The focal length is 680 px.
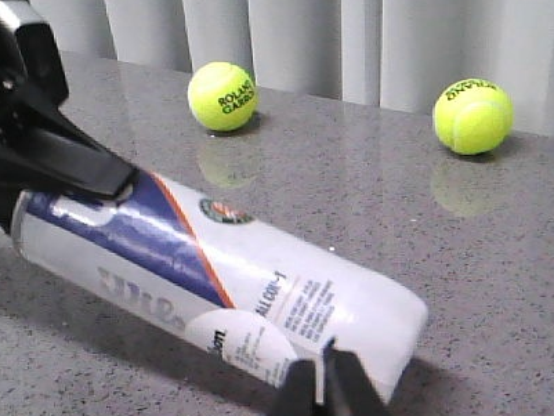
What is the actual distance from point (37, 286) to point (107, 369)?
10.9cm

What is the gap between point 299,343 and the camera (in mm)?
303

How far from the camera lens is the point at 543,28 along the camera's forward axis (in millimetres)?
611

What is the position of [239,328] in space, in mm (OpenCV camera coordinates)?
(-17, 55, 313)

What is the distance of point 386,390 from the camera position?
299 mm

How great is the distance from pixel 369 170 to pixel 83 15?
21.62 inches

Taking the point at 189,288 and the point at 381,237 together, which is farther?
the point at 381,237

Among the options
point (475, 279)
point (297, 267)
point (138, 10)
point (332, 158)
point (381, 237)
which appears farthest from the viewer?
point (138, 10)

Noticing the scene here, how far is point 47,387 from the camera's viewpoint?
395 millimetres

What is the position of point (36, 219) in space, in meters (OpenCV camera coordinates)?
(-0.119, 0.006, 0.346)

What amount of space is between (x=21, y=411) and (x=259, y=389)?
130 mm

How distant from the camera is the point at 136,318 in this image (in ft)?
1.453

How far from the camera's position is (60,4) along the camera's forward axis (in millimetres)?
965

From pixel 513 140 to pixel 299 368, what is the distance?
58.3 cm

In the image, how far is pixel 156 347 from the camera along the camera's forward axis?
0.418 m

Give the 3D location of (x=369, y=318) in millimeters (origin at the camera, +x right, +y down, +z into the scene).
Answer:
(41, 49, 301)

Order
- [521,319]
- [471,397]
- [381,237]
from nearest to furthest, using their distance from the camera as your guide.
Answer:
1. [471,397]
2. [521,319]
3. [381,237]

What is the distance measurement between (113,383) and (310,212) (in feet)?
0.713

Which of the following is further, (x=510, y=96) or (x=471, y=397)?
(x=510, y=96)

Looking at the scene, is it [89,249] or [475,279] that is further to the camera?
[475,279]

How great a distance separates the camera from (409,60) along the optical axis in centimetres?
69.1

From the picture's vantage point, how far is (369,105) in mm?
731

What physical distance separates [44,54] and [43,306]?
6.72 inches
